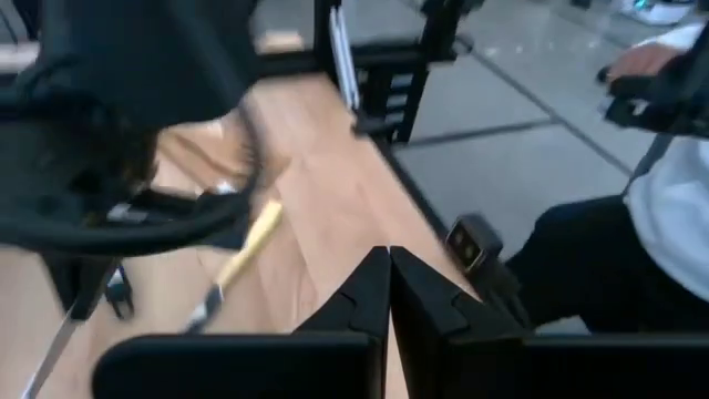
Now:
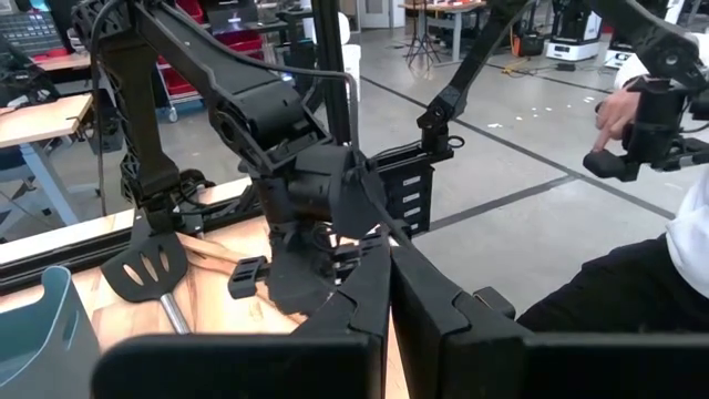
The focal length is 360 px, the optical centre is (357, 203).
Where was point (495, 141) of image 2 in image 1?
[489, 70]
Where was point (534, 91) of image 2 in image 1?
[541, 22]
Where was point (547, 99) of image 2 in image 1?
[551, 34]
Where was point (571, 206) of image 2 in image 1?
[547, 151]
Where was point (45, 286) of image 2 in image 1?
out of view
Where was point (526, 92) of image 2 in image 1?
[533, 22]
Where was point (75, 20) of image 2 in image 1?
out of view
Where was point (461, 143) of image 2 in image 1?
[465, 51]
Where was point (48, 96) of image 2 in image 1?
out of view
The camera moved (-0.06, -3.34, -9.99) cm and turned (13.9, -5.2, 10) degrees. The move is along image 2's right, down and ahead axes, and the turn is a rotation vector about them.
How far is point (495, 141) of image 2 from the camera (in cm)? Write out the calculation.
Same point in image 1: (489, 70)
Lens distortion: small
Corrected for the turn = (489, 70) rotated by (-13.9, 5.2, -10) degrees = (500, 137)
Parallax in x = 500 − 495 = 5 px, too small to triangulate
Depth by eye ≈ 291.3 cm
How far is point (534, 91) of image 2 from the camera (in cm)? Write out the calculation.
Same point in image 1: (541, 22)
Lens distortion: small
Corrected for the turn = (541, 22) rotated by (-13.9, 5.2, -10) degrees = (538, 86)
Parallax in y = 86 − 91 = -5 px, too small to triangulate
Depth by eye ≈ 391.5 cm
